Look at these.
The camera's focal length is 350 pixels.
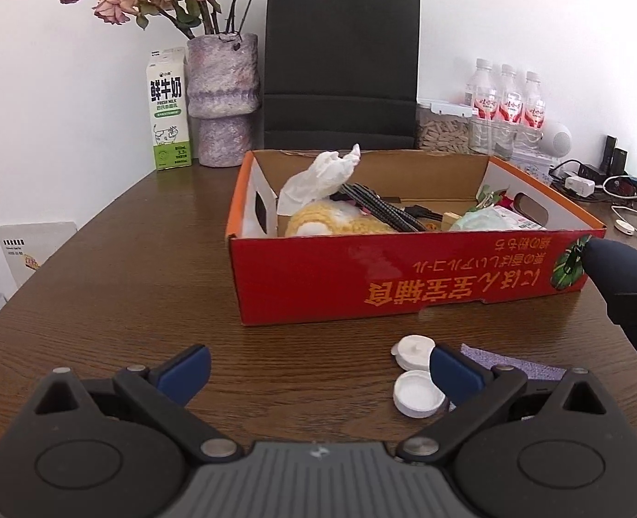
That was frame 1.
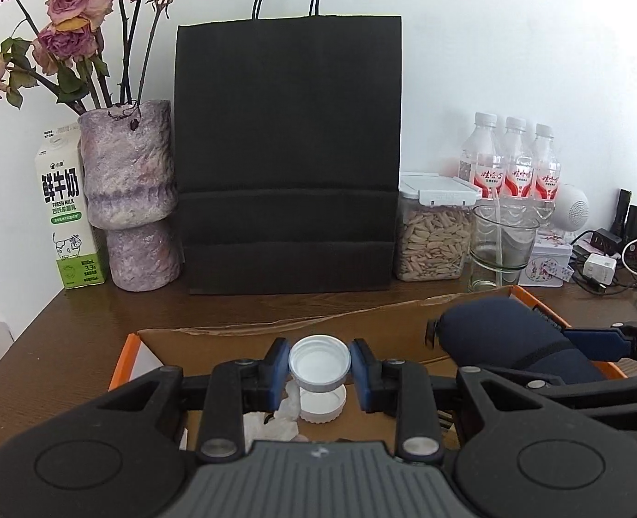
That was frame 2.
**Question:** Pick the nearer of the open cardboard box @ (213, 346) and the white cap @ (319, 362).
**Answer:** the white cap

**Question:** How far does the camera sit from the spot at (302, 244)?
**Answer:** 40 centimeters

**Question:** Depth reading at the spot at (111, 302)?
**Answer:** 39 centimeters

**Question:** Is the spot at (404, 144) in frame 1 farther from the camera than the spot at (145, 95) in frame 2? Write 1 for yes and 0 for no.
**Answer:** 1

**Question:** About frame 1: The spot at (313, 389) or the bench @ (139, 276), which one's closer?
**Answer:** the spot at (313, 389)

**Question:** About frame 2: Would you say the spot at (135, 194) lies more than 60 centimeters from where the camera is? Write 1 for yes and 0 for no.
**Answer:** 0

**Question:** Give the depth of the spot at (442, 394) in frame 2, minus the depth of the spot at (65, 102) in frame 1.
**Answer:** -51 centimeters

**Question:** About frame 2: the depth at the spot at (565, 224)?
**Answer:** 47 centimeters

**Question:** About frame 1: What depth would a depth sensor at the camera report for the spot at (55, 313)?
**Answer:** 24 centimeters

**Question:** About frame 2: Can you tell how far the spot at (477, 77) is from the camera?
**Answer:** 43 centimeters

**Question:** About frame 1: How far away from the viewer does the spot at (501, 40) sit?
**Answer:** 53 centimeters

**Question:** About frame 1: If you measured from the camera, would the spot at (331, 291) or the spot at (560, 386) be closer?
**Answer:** the spot at (560, 386)

